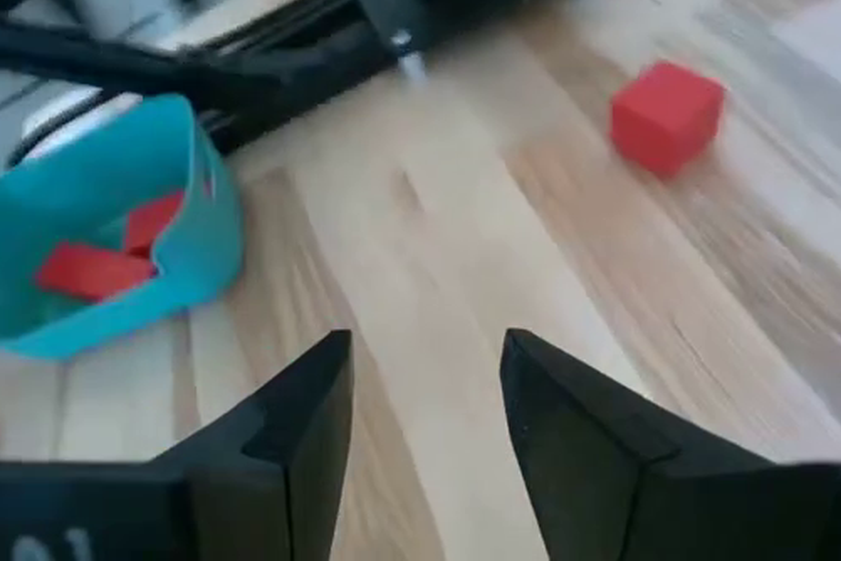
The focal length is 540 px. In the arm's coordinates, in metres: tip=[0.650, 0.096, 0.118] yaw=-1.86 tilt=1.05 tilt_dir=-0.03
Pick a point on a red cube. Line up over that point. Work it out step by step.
Red cube: pixel (667, 116)
Spot straight below the gripper: (532, 479)
Offset right in the image ~ 0.076 m
Offset up in the image ~ 0.116 m
Image right, in the arm's axes = (cos(yaw), sin(yaw)) = (cos(-1.86), sin(-1.86)) = (-0.285, -0.958)
Image up, in the arm's axes = (-sin(yaw), cos(yaw)) = (0.958, -0.285)
Move = offset right * image right + offset up * image up = 0.076 * (-0.285, -0.958) + 0.116 * (0.958, -0.285) = (0.089, -0.106) m
New position = tip + move = (0.650, 0.096) + (0.089, -0.106) = (0.739, -0.010) m
Distance to move = sqrt(0.089**2 + (-0.106)**2) = 0.138 m
Lined up already (within 0.02 m)? 0.138 >= 0.02, so no
